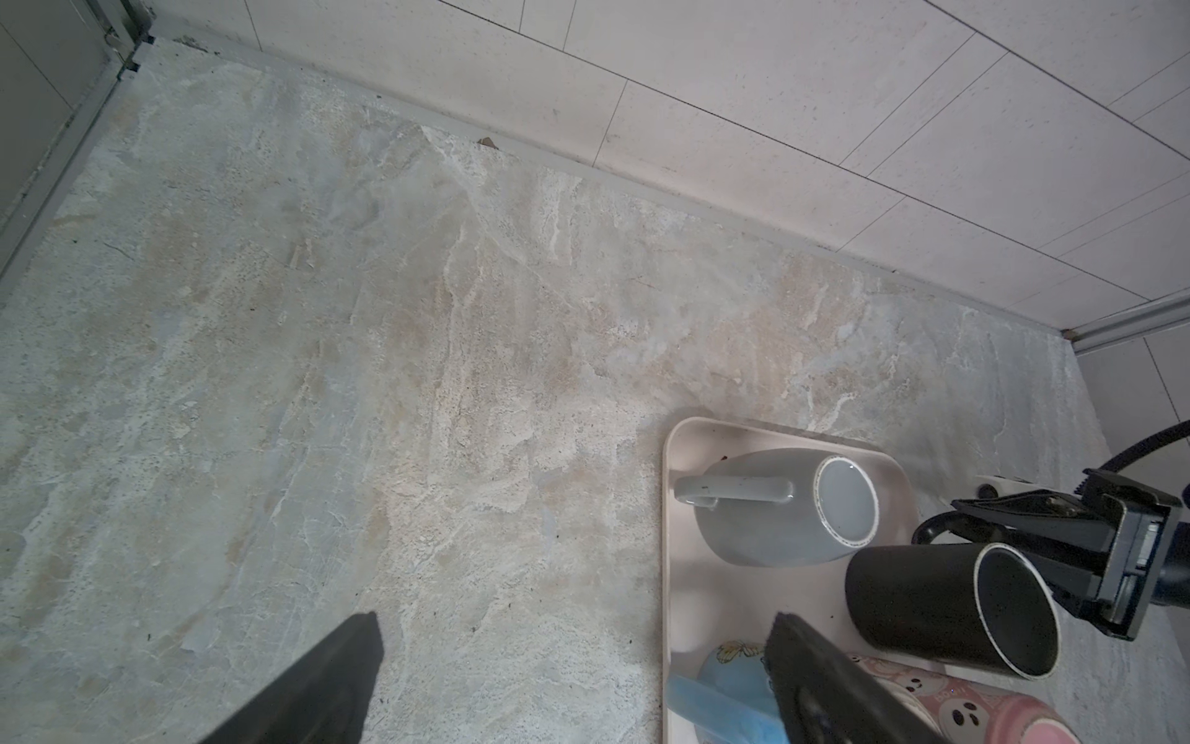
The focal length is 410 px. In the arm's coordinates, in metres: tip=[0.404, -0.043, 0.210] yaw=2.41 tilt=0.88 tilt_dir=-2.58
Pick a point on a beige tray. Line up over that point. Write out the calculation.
Beige tray: at (721, 600)
Spot straight below the gripper: (473, 594)
Gap right in the picture ≈ 0.189 m
Gap up in the picture ≈ -0.009 m
Picture right, in the arm's axes = (cos(yaw), sin(yaw)) = (cos(2.41), sin(2.41)) = (-0.744, 0.668)
Picture up, in the arm's axes = (-sin(yaw), cos(yaw)) = (-0.668, -0.744)
Move = gap right × picture right + gap up × picture up = 0.189 × (-0.744, 0.668) + (-0.009) × (-0.668, -0.744) = (-0.135, 0.133) m
Goal = tip + move = (0.404, -0.043) + (-0.135, 0.133) = (0.269, 0.090) m
Distance to move = √((-0.135)² + 0.133²) = 0.190 m
Lined up before the move (within 0.02 m)? 0.190 ≥ 0.02, so no
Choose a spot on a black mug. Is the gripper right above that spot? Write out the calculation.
Black mug: at (944, 602)
Spot straight below the gripper: (473, 594)
Gap right in the picture ≈ 0.312 m
Gap up in the picture ≈ -0.010 m
Picture right, in the arm's axes = (cos(yaw), sin(yaw)) = (cos(2.41), sin(2.41)) = (-0.744, 0.668)
Picture up, in the arm's axes = (-sin(yaw), cos(yaw)) = (-0.668, -0.744)
Move = gap right × picture right + gap up × picture up = 0.312 × (-0.744, 0.668) + (-0.010) × (-0.668, -0.744) = (-0.225, 0.216) m
Goal = tip + move = (0.404, -0.043) + (-0.225, 0.216) = (0.179, 0.173) m
Distance to move = √((-0.225)² + 0.216²) = 0.312 m
Lined up (within 0.02 m)? 0.312 ≥ 0.02, so no
